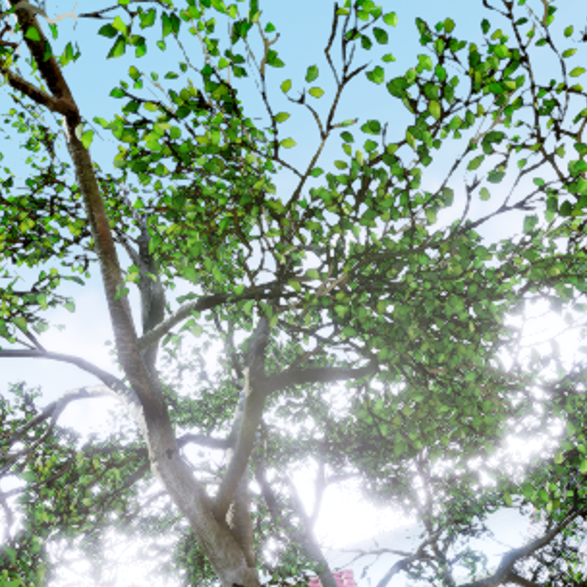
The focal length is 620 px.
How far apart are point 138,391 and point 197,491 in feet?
4.45

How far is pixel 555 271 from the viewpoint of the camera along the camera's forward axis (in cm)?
522

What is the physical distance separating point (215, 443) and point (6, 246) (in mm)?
4089

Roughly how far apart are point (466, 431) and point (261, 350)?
2107 mm

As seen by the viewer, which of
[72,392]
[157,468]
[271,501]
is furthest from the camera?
[271,501]

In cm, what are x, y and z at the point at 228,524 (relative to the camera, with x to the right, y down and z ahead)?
(-70, 253, 638)

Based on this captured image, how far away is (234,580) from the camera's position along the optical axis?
225 inches

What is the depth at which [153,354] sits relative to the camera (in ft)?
24.3

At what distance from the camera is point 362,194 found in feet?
17.5

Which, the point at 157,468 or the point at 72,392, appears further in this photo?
the point at 72,392

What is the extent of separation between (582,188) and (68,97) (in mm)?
4693

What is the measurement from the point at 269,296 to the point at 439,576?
88.5 feet

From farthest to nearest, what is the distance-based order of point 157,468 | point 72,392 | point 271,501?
point 271,501
point 72,392
point 157,468

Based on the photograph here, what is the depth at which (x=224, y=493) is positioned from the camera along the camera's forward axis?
6.11 meters

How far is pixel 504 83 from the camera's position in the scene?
4.63 metres

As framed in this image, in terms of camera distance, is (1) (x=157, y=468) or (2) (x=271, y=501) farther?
(2) (x=271, y=501)

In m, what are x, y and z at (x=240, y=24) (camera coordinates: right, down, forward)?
(-0.38, -1.92, 4.99)

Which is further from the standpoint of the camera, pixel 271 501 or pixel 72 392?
pixel 271 501

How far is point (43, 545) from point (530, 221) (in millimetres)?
7117

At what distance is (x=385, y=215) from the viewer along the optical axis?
506 centimetres

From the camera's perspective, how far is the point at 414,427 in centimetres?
550

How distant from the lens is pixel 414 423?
549 cm

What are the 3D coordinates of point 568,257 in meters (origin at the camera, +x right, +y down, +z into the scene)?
(2.59, -0.28, 5.86)
